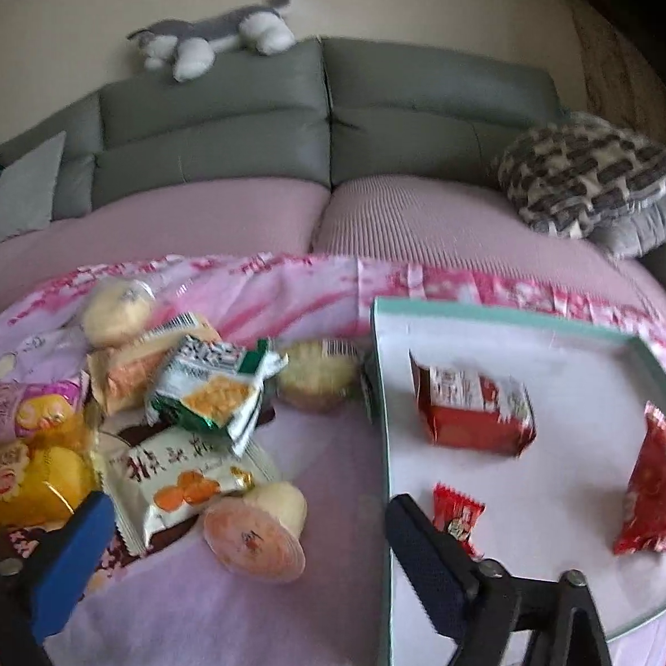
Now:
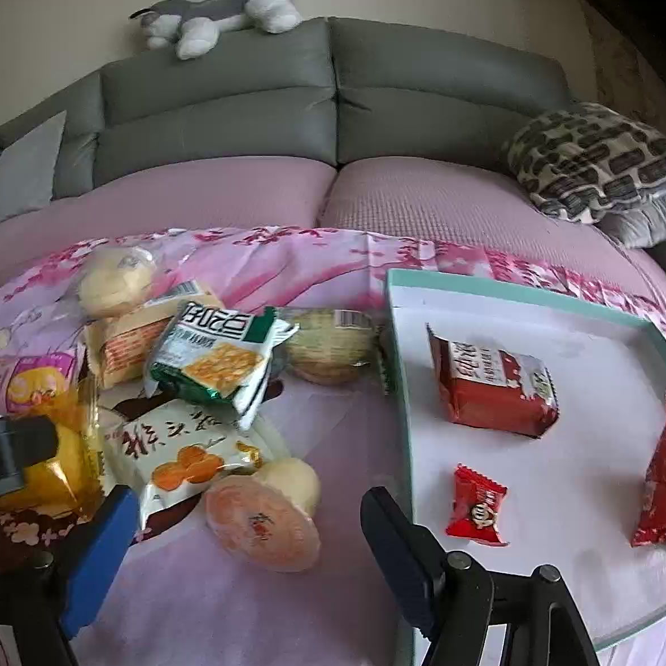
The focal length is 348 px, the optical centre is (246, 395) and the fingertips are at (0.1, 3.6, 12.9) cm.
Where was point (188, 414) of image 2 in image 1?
[187, 441]
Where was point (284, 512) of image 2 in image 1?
[272, 530]
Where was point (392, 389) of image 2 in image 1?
[375, 415]
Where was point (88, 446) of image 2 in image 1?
[91, 468]
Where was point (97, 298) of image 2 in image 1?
[100, 330]
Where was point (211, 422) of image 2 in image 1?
[207, 448]
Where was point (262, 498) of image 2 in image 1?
[252, 518]
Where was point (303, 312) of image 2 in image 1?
[293, 343]
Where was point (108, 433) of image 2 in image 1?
[112, 458]
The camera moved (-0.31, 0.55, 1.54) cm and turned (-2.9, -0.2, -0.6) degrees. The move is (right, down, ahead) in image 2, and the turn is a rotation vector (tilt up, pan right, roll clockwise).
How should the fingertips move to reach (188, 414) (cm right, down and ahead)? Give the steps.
Same point in image 1: (187, 441)
Lens distortion: small
Corrected for the turn = (187, 441) rotated by (2.9, 0.2, 0.6) degrees = (188, 423)
Disparity in y = 423 − 414 = 9 px, too small to triangulate
Estimated depth ≈ 17.2 cm
Right of the camera = (x − centre x) × depth ÷ focal length = (188 − 246) × 17.2 ÷ 348 = -2.9 cm
Down from the camera = (y − centre y) × depth ÷ focal length = (414 − 395) × 17.2 ÷ 348 = 0.9 cm
Offset = (right, down, depth) − fingertips = (-2.9, 0.9, 17.2) − (0.1, 3.6, 12.9) = (-3.0, -2.7, 4.3) cm
Between the fingers? no
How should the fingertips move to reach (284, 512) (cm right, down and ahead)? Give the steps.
Same point in image 1: (272, 530)
Lens distortion: small
Corrected for the turn = (272, 530) rotated by (2.9, 0.2, 0.6) degrees = (271, 510)
Disparity in x = 271 − 284 = -13 px
Pixels from centre = 271 − 246 = 25 px
Depth = (focal length × move right − pixels from centre × move ahead) ÷ disparity = (348 × (-0.31) − 25 × 1.54) ÷ (-13) = (-107.88 − 38.5) ÷ (-13) = -146.38 ÷ (-13) = 11.3 cm
Right of the camera ≈ 1.3 cm
Down from the camera ≈ 3.9 cm
Offset = (right, down, depth) − fingertips = (1.3, 3.9, 11.3) − (0.1, 3.6, 12.9) = (1.2, 0.3, -1.6) cm
Between the fingers? yes
